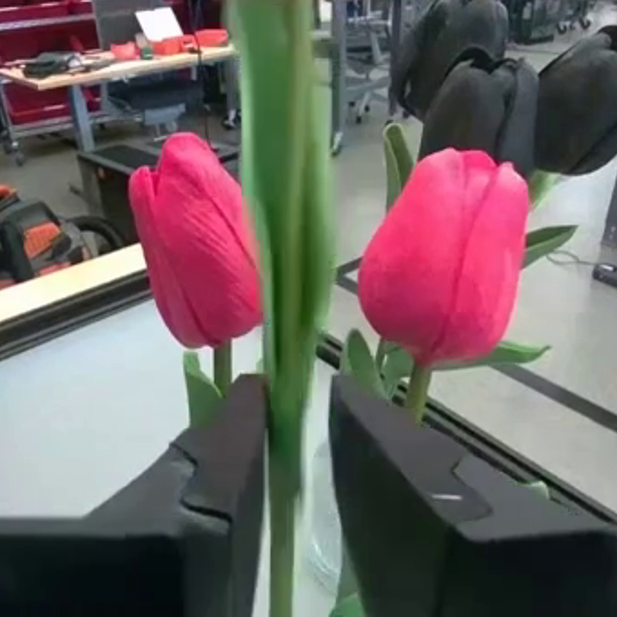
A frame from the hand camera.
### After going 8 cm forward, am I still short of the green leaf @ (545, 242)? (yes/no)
Yes

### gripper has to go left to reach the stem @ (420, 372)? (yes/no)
No

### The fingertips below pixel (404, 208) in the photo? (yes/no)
Yes

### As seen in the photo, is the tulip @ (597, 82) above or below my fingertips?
Above

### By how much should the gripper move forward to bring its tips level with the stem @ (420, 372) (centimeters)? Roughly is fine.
3 cm

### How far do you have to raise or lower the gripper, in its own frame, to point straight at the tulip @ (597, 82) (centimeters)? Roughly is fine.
5 cm up

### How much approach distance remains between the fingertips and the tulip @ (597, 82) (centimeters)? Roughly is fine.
10 cm

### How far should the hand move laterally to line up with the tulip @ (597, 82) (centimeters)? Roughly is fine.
10 cm right

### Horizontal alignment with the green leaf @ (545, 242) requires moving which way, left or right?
Right

